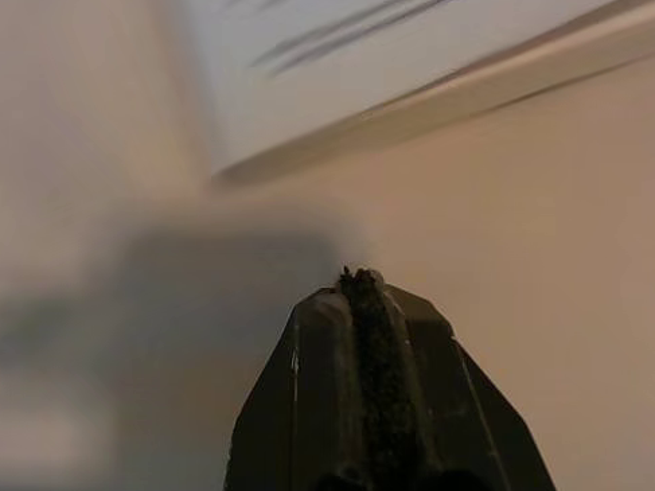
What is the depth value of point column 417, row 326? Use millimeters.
77 millimeters

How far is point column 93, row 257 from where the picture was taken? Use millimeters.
113 millimeters

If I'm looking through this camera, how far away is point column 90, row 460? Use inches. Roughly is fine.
4 inches

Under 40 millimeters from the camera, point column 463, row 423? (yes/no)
No

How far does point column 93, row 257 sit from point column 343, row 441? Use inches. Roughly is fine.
3 inches

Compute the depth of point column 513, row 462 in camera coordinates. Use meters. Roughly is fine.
0.06 meters

